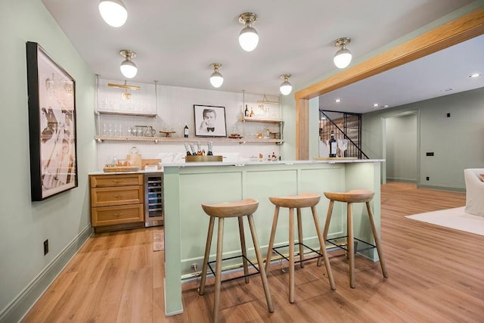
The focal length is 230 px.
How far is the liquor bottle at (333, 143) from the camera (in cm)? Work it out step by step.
Opposite edges: (333, 130), (333, 157)
True size ≈ 30.4 cm
Size in the image = 157 − 130 = 27 px
Distance from the camera = focal length × true size ÷ size in the image = 230 × 30.4 ÷ 27 = 259.0 cm
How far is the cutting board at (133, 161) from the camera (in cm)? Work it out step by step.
Opposite edges: (138, 153), (138, 169)
True size ≈ 28.9 cm
Size in the image = 169 − 153 = 16 px
Distance from the camera = focal length × true size ÷ size in the image = 230 × 28.9 ÷ 16 = 415.4 cm
